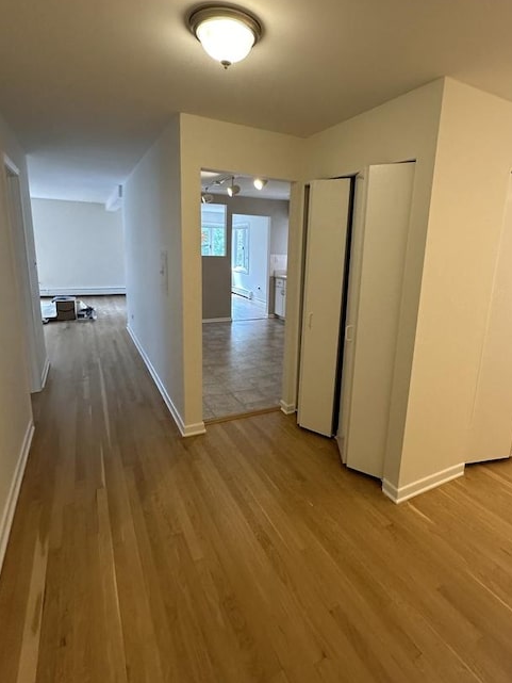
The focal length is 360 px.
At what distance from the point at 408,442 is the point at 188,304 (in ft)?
6.20

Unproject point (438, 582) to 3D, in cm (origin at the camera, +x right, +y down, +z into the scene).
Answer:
(92, 119, 177)

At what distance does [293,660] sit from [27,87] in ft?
11.0

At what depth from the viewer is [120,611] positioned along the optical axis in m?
1.70

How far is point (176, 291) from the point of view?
3.04m

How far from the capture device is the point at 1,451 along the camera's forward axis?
7.21ft

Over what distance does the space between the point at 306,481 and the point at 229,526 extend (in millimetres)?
647

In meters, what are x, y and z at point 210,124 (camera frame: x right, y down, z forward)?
(-0.33, -1.64, 2.62)

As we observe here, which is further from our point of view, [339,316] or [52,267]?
[52,267]

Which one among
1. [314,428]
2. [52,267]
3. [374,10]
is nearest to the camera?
[374,10]

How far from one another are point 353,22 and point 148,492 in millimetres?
2761

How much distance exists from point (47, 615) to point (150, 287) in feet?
10.2

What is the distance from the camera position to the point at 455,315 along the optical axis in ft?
7.05

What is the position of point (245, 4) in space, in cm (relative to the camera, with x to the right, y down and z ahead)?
(-4, -133, 133)

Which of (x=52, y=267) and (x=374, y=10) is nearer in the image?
(x=374, y=10)

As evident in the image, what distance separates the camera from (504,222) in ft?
7.01

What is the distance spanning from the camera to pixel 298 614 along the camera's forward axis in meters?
1.65

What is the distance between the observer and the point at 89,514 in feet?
7.52

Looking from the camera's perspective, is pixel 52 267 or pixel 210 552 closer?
pixel 210 552

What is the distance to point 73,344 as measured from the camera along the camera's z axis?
5690mm

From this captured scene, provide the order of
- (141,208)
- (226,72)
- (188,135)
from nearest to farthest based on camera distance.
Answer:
(226,72) → (188,135) → (141,208)

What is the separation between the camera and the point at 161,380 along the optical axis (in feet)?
13.2

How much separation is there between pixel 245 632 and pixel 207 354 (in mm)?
3882
